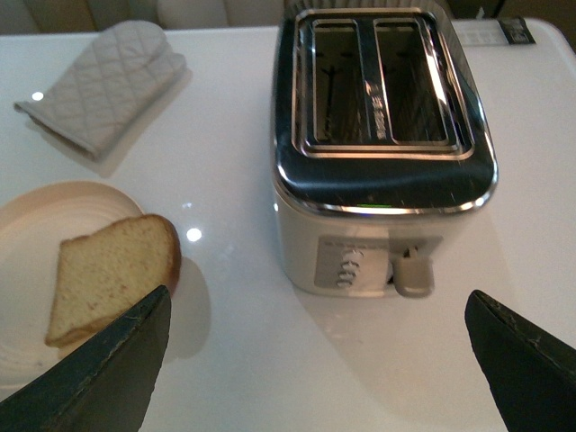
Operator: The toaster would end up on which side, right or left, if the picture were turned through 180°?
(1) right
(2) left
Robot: 2
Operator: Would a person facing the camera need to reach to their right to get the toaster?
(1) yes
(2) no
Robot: 2
